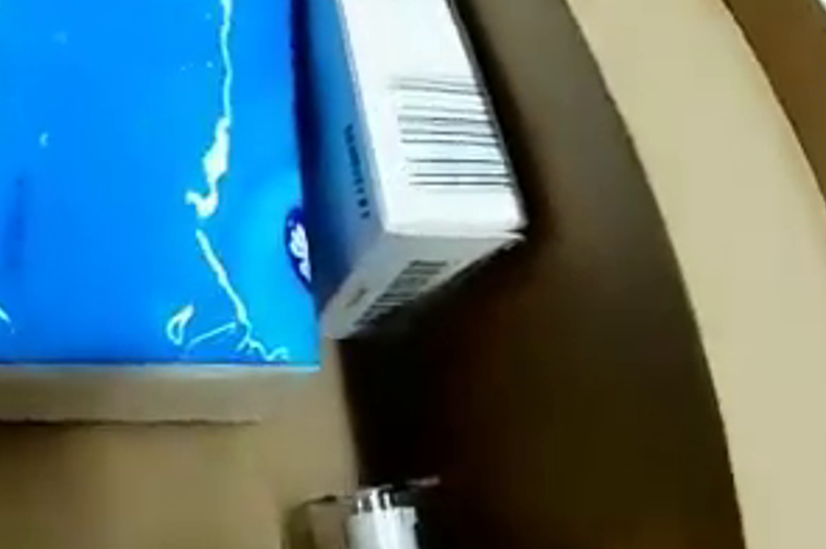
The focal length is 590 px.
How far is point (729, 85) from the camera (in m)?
0.134
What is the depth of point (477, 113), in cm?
10.6
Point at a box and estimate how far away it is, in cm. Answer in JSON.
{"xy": [410, 175], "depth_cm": 9.7}
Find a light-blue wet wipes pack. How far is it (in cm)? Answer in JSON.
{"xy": [60, 231], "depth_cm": 8.1}
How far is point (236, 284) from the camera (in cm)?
9.1
